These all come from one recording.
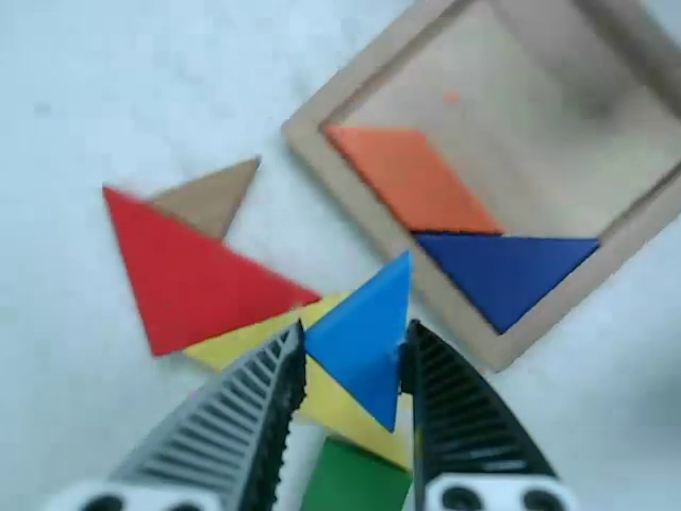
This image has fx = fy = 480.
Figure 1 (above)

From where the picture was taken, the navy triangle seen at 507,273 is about 175 mm away.
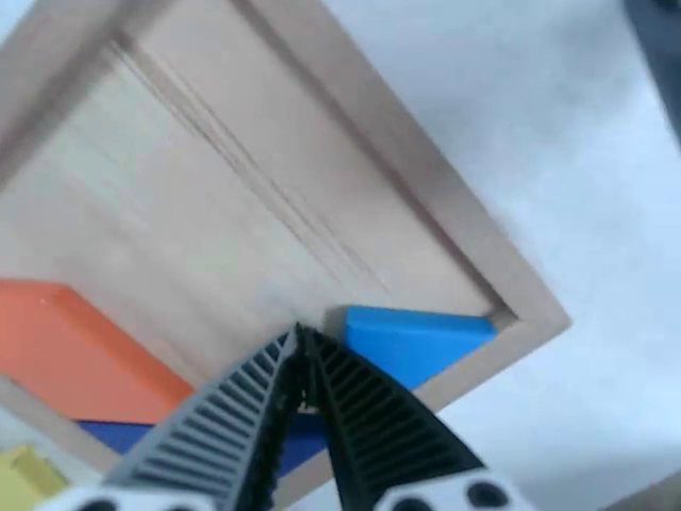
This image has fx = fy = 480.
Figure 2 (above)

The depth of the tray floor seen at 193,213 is 117 mm.
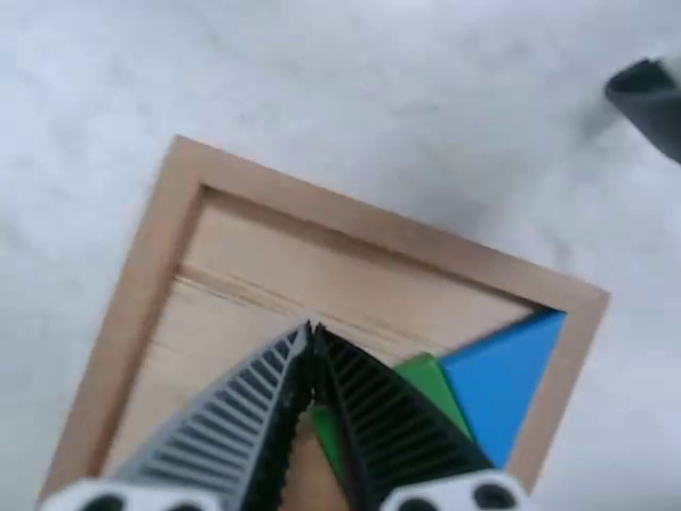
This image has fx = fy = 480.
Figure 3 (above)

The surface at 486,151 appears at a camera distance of 131 mm.
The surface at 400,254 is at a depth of 131 mm.
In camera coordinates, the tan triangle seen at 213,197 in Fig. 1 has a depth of 185 mm.
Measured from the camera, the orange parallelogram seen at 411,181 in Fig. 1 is 178 mm away.
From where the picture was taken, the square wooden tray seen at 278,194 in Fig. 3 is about 128 mm away.
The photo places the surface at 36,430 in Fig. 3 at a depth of 134 mm.
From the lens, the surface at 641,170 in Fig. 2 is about 104 mm away.
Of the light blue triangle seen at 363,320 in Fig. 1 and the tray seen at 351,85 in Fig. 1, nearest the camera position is the light blue triangle.
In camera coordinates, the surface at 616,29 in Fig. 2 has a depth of 91 mm.
